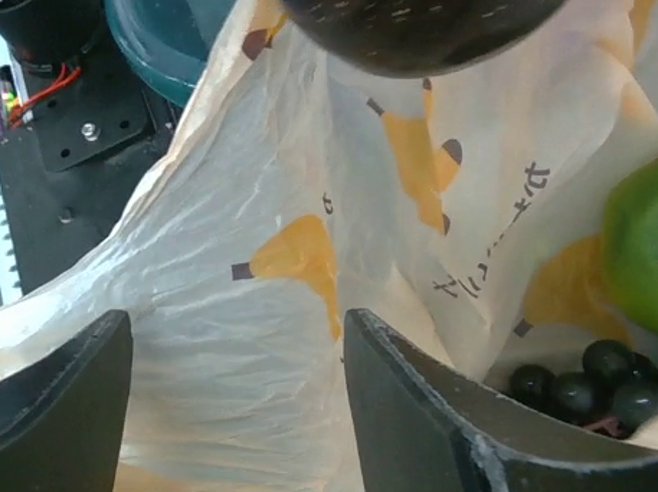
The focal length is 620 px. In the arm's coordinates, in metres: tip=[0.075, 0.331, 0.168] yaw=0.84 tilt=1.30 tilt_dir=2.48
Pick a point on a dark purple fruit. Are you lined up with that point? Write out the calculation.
Dark purple fruit: pixel (608, 360)
Going straight down, the gripper lands at: (238, 322)
Offset right in the image ≈ 0.115 m
Offset up in the image ≈ 0.011 m (measured in the arm's xy plane; from this camera angle, the point appears below the landing spot)
Image right, in the arm's axes = (cos(yaw), sin(yaw)) = (cos(0.84), sin(0.84)) = (0.667, 0.745)
Image up, in the arm's axes = (-sin(yaw), cos(yaw)) = (-0.745, 0.667)
Move = offset right × image right + offset up × image up = 0.115 × (0.667, 0.745) + 0.011 × (-0.745, 0.667) = (0.069, 0.093) m
New position = tip + move = (0.075, 0.331) + (0.069, 0.093) = (0.144, 0.424) m
Length of the move = √(0.069² + 0.093²) = 0.116 m
Lined up (within 0.02 m)? 0.116 ≥ 0.02, so no
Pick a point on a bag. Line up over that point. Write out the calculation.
Bag: pixel (285, 197)
Going straight down, the gripper lands at: (238, 322)
Offset right in the image ≈ 0.015 m
Offset up in the image ≈ 0.025 m
Image right, in the arm's axes = (cos(yaw), sin(yaw)) = (cos(0.84), sin(0.84)) = (0.667, 0.745)
Image up, in the arm's axes = (-sin(yaw), cos(yaw)) = (-0.745, 0.667)
Move = offset right × image right + offset up × image up = 0.015 × (0.667, 0.745) + 0.025 × (-0.745, 0.667) = (-0.009, 0.028) m
New position = tip + move = (0.075, 0.331) + (-0.009, 0.028) = (0.066, 0.359) m
Length of the move = √((-0.009)² + 0.028²) = 0.029 m
Already lined up (within 0.02 m)? 0.029 ≥ 0.02, so no
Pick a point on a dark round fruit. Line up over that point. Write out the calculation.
Dark round fruit: pixel (642, 400)
Going straight down, the gripper lands at: (238, 322)
Offset right in the image ≈ 0.121 m
Offset up in the image ≈ -0.006 m
Image right, in the arm's axes = (cos(yaw), sin(yaw)) = (cos(0.84), sin(0.84)) = (0.667, 0.745)
Image up, in the arm's axes = (-sin(yaw), cos(yaw)) = (-0.745, 0.667)
Move = offset right × image right + offset up × image up = 0.121 × (0.667, 0.745) + (-0.006) × (-0.745, 0.667) = (0.085, 0.086) m
New position = tip + move = (0.075, 0.331) + (0.085, 0.086) = (0.160, 0.417) m
Length of the move = √(0.085² + 0.086²) = 0.121 m
Already lined up (within 0.02 m)? 0.121 ≥ 0.02, so no
